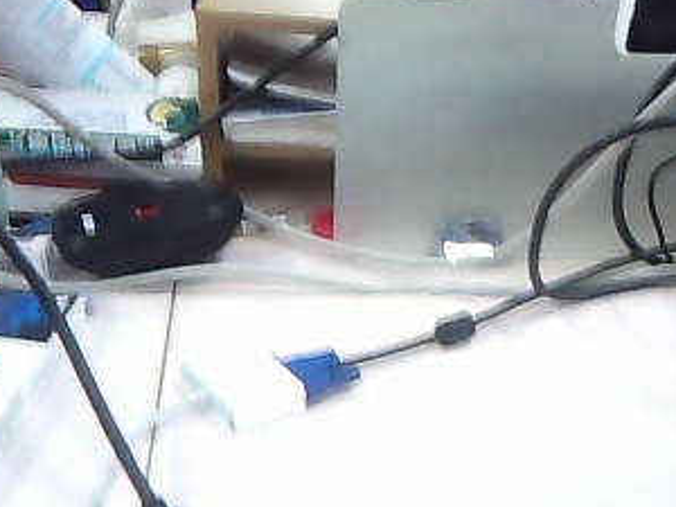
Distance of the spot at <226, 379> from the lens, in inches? 19.0 inches
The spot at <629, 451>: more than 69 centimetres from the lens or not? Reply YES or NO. NO
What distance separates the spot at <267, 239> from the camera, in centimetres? 66.1 centimetres
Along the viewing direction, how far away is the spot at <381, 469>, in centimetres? 44.6 centimetres
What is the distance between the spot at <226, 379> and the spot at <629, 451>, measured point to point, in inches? 7.6 inches
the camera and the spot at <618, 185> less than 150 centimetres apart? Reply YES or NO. YES
